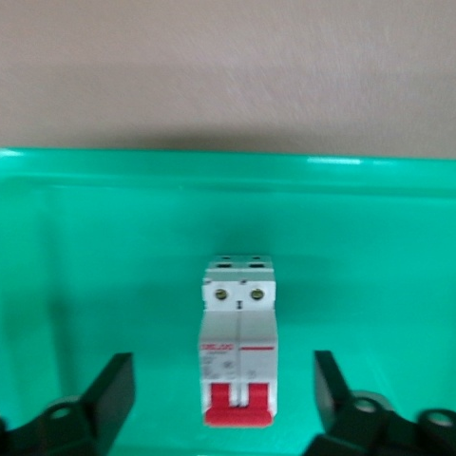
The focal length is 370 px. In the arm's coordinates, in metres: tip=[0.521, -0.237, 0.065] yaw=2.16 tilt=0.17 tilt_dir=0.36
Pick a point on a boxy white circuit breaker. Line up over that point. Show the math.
Boxy white circuit breaker: at (238, 350)
Going straight down, the gripper lands at: (223, 359)
Gap right in the image ≈ 0.007 m
Gap up in the image ≈ 0.005 m
Image right, in the arm's axes = (cos(yaw), sin(yaw)) = (cos(2.16), sin(2.16)) = (-0.556, 0.831)
Image up, in the arm's axes = (-sin(yaw), cos(yaw)) = (-0.831, -0.556)
Move = gap right × image right + gap up × image up = 0.007 × (-0.556, 0.831) + 0.005 × (-0.831, -0.556) = (-0.008, 0.003) m
Goal = tip + move = (0.521, -0.237) + (-0.008, 0.003) = (0.513, -0.234) m
Length of the move = √((-0.008)² + 0.003²) = 0.009 m
Lined up before moving (within 0.02 m)? 0.009 < 0.02, so yes
